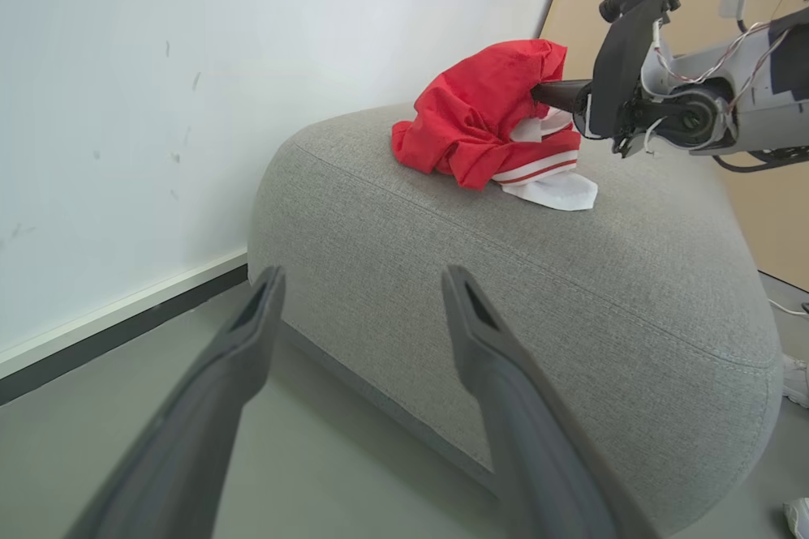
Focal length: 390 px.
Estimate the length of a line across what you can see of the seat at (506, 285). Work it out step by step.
True size ≈ 51.7 cm
Endpoints: (255, 199), (780, 380)
Apparent size = sqrt((780 - 255)^2 + (380 - 199)^2) = 555 px
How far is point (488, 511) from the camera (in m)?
0.475
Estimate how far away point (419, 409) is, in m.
0.425
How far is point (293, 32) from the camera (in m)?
0.544
